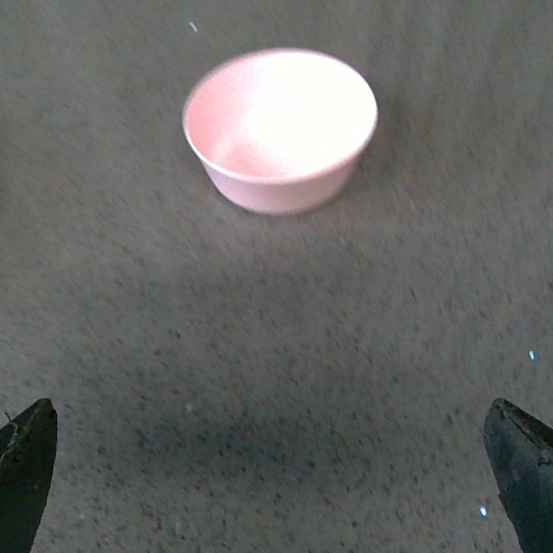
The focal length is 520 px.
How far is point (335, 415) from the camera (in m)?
0.26
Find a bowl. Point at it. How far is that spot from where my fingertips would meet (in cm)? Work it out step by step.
Where the fingertips would meet: at (268, 413), depth ≈ 10.0 cm
Bowl: at (277, 121), depth ≈ 38.1 cm
Forward = object depth − fingertip depth = 38.1 − 10.0 = 28.1 cm
Right of the fingertips ≈ 2.9 cm
Down from the fingertips ≈ -15.2 cm
Straight-line distance = √(forward² + right² + down²) = √(28.1² + 2.9² + (-15.2)²) = 32.1 cm
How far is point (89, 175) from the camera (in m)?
0.37
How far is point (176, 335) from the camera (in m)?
0.30
